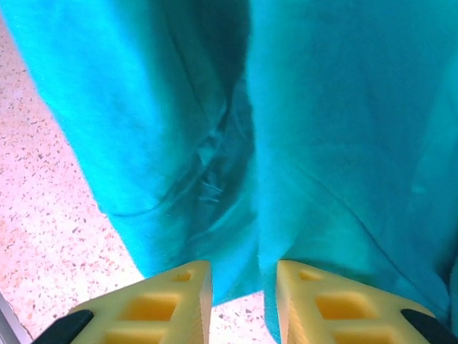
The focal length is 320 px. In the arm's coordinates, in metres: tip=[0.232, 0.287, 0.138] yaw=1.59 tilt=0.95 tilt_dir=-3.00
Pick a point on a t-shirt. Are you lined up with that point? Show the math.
T-shirt: pixel (320, 104)
Where the gripper would land, going straight down: (278, 303)
Gap right in the picture ~ 0.025 m
Gap up in the picture ~ 0.034 m
Picture right, in the arm's axes = (cos(yaw), sin(yaw)) = (cos(1.59), sin(1.59)) = (-0.019, 1.000)
Picture up, in the arm's axes = (-sin(yaw), cos(yaw)) = (-1.000, -0.019)
Move = gap right * picture right + gap up * picture up = 0.025 * (-0.019, 1.000) + 0.034 * (-1.000, -0.019) = (-0.034, 0.024) m
Goal = tip + move = (0.232, 0.287) + (-0.034, 0.024) = (0.198, 0.311) m
Length of the move = sqrt((-0.034)**2 + 0.024**2) = 0.042 m
Lined up (within 0.02 m)? 0.042 >= 0.02, so no
